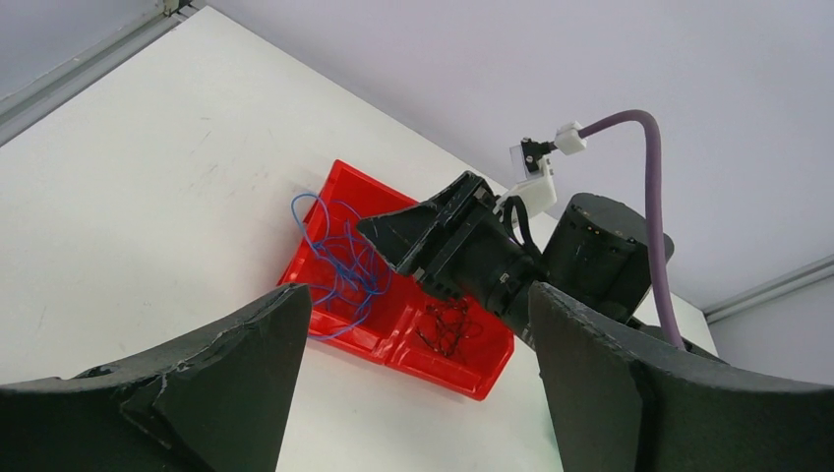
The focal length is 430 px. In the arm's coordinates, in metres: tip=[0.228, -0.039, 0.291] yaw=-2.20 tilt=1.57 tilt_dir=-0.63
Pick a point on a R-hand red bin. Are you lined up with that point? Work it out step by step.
R-hand red bin: at (391, 341)
Going straight down, the gripper lands at: (246, 458)
Offset right in the picture ≈ 0.098 m
Offset up in the picture ≈ 0.106 m
Picture right, in the arm's axes = (cos(yaw), sin(yaw)) = (cos(-2.20), sin(-2.20)) = (-0.589, -0.808)
Picture up, in the arm's axes = (-sin(yaw), cos(yaw)) = (0.808, -0.589)
Move = offset right · picture right + offset up · picture up = 0.098 · (-0.589, -0.808) + 0.106 · (0.808, -0.589) = (0.028, -0.142) m
New position = tip + move = (0.228, -0.039) + (0.028, -0.142) = (0.256, -0.181) m
Length of the move = √(0.028² + (-0.142)²) = 0.145 m
Lined up (within 0.02 m)? 0.145 ≥ 0.02, so no
